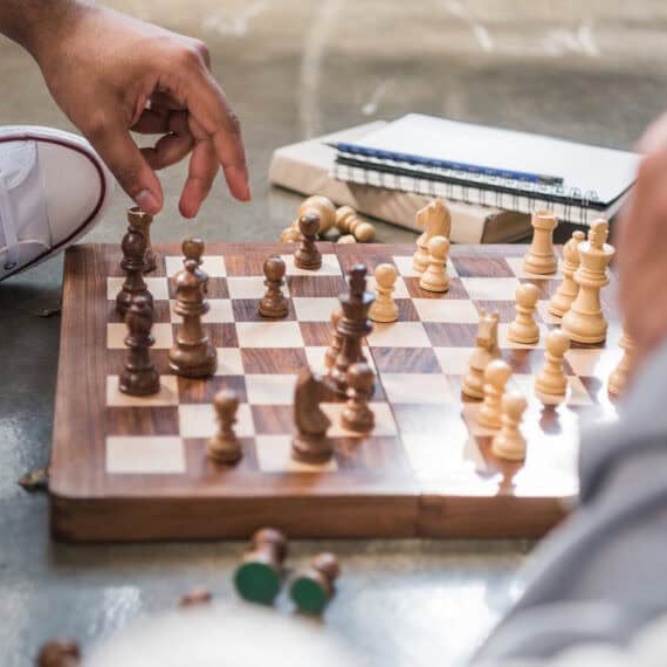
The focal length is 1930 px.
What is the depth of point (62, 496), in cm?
88.1
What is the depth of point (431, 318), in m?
1.07
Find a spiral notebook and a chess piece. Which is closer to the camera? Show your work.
Spiral notebook: pixel (490, 166), depth: about 125.4 cm
Chess piece: pixel (351, 328), depth: about 98.1 cm
Comparison: 98.1 < 125.4
Answer: chess piece
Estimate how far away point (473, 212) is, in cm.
122.8
